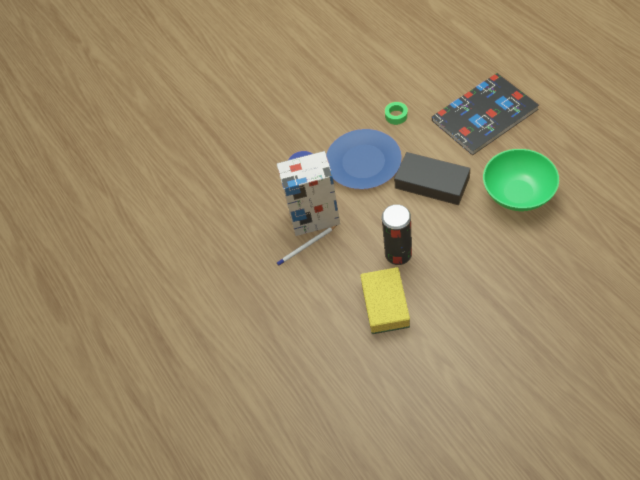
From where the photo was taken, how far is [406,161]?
1606mm

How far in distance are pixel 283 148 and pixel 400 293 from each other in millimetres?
459

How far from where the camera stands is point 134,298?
154.3 cm

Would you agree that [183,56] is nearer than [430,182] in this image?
No

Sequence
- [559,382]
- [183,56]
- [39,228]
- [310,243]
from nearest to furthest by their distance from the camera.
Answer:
[559,382] → [310,243] → [39,228] → [183,56]

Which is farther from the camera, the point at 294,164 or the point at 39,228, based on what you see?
the point at 39,228

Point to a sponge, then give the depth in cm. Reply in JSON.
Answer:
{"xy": [385, 301], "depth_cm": 143.6}

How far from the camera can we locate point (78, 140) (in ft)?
5.87

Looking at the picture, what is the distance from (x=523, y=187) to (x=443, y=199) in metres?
0.16

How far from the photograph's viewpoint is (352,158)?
1.67 meters

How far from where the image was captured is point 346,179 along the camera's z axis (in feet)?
5.34

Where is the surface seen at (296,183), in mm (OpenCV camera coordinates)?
(-43, -104, 1449)

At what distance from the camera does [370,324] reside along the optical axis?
1.42m

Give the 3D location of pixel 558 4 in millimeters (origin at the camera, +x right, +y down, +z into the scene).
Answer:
(561, -554, 1851)

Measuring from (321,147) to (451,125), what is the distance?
281 mm

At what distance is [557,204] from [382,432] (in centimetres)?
57.7

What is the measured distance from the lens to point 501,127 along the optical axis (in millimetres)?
1652

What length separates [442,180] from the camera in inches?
61.81
